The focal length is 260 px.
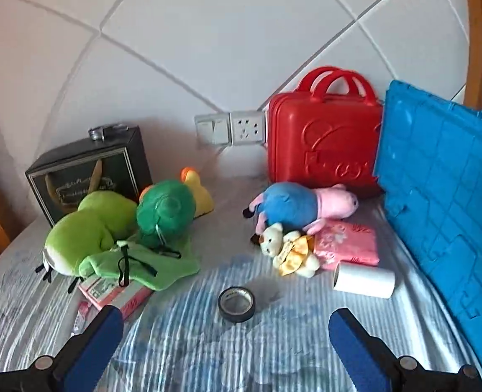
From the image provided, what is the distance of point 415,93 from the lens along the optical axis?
1.026ft

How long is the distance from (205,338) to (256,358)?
78 millimetres

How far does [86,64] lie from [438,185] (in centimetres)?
71.8

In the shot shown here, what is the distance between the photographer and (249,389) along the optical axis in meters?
0.250

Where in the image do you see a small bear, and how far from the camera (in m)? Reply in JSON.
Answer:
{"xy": [287, 249], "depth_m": 0.404}

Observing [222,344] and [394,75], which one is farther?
[394,75]

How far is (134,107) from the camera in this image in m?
0.549

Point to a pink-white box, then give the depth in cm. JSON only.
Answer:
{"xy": [117, 295], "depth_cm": 32.6}

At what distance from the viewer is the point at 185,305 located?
36.4 cm

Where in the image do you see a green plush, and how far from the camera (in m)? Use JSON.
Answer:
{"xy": [124, 232], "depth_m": 0.458}

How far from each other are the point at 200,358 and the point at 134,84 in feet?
1.852

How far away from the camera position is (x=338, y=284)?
1.178 ft

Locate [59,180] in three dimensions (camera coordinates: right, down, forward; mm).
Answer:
(-411, -52, 481)

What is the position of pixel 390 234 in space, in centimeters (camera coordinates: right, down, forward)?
(31.5, 6.8, 47.0)

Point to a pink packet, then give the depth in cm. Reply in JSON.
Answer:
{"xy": [348, 243], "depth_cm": 39.5}

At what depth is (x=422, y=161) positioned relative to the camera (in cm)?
31.9

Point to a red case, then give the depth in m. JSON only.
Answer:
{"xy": [322, 140], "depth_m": 0.473}

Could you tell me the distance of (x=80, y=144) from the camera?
51.2 centimetres

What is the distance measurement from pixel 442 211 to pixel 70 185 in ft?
2.324

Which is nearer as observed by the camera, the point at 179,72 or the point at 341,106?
the point at 341,106

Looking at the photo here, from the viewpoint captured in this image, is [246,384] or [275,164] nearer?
[246,384]

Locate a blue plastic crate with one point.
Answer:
(467,237)

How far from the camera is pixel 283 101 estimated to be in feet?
1.547
